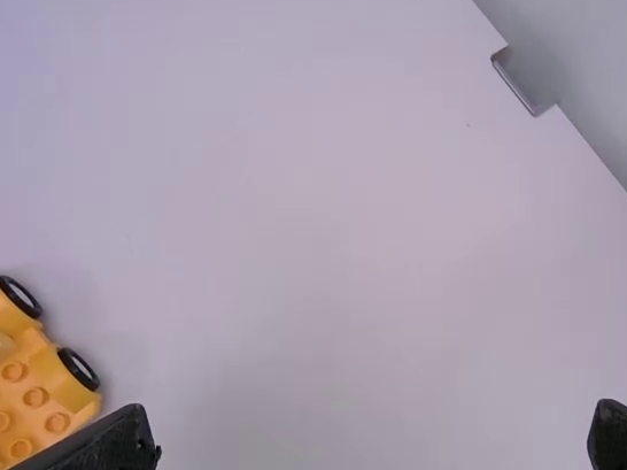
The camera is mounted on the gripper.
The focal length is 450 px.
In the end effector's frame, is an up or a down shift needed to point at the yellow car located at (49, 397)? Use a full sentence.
In the tool frame, the vertical direction toward the yellow car located at (49, 397) is down.
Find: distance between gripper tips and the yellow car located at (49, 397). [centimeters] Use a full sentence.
Distance from the claw tips to the yellow car located at (49, 397) is estimated at 19.4 centimeters.
